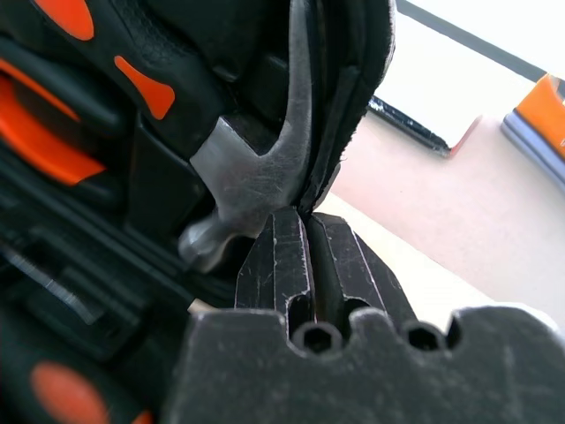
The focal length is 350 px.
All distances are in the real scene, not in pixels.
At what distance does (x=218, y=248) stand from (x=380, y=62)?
3.28 inches

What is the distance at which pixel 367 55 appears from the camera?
0.077 metres

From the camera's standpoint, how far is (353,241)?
82 millimetres

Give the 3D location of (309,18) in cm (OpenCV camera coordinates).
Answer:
(0.7, -4.3, 7.9)

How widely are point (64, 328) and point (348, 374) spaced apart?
0.444 feet

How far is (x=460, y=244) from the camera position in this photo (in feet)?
0.827

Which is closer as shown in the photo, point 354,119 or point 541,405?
point 541,405

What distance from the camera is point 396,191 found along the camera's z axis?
0.897 ft

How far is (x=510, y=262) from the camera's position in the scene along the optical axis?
0.828 ft

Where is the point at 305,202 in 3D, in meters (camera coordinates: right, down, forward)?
(0.008, -0.002, 0.102)

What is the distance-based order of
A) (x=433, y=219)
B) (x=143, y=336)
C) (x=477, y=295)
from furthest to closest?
(x=433, y=219) → (x=477, y=295) → (x=143, y=336)

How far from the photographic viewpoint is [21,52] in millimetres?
132

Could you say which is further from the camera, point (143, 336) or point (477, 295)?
point (477, 295)

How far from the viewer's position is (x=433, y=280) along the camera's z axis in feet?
0.731

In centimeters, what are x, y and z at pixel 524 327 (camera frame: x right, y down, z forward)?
(3.6, 1.7, 5.1)

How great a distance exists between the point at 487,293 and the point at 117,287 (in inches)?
8.69

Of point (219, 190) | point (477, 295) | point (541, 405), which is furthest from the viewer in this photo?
point (477, 295)

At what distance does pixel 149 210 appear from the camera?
13.8 cm

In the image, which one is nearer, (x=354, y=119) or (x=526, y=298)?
(x=354, y=119)

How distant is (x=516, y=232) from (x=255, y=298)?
284 mm

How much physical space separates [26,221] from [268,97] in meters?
0.138

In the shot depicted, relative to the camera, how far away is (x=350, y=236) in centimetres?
8.5

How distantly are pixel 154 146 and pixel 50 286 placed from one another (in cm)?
8.2
